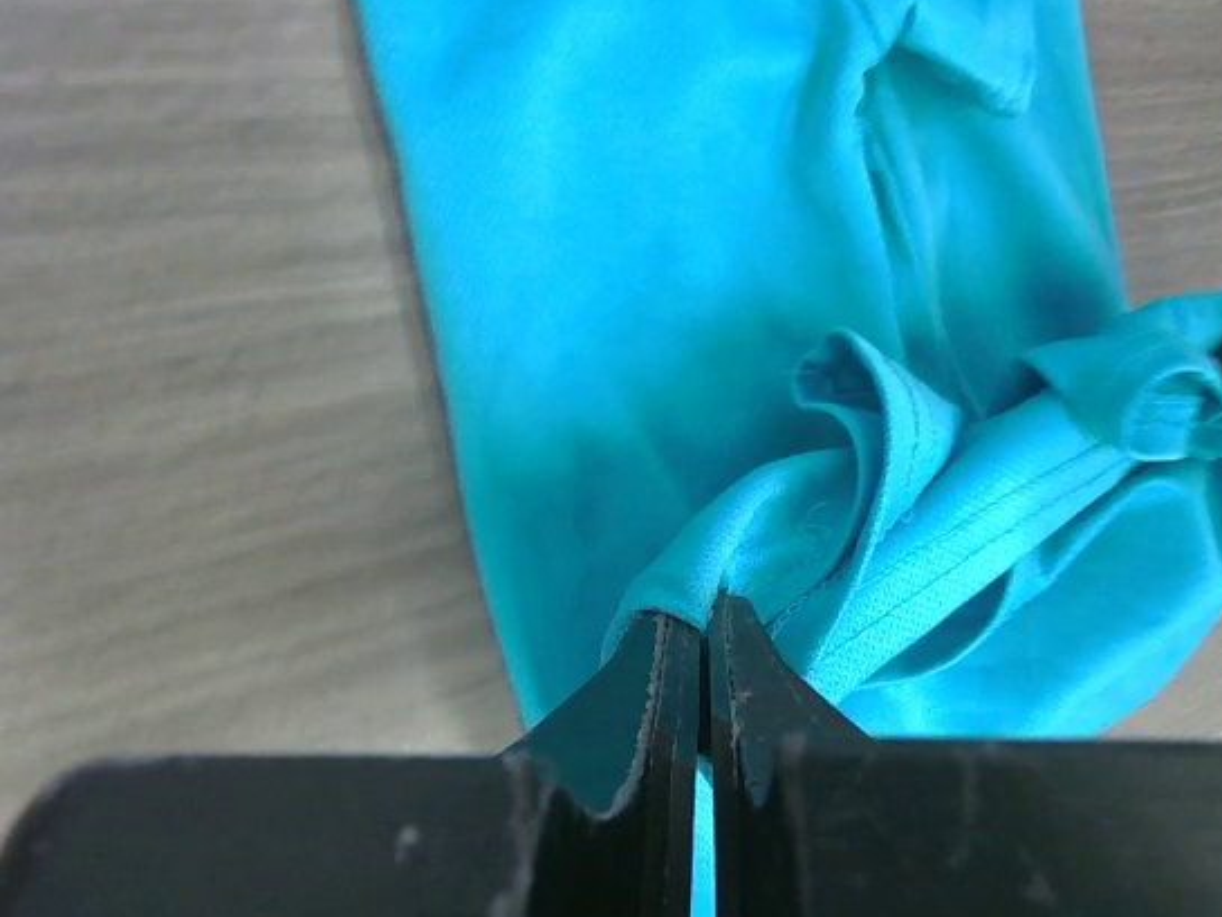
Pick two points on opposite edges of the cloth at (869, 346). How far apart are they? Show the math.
True size: about 17.9 cm
Endpoints: (436, 346), (1214, 346)
Apparent size = 1214 - 436 = 778 px
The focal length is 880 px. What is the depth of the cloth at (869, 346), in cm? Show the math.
Distance = focal length * true size / apparent size = 880 * 17.9 / 778 = 20.2 cm
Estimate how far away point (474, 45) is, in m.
0.178
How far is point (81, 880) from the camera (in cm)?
3.1
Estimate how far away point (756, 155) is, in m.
0.207
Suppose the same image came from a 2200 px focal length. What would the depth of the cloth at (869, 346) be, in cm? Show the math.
Distance = focal length * true size / apparent size = 2200 * 17.9 / 778 = 50.6 cm
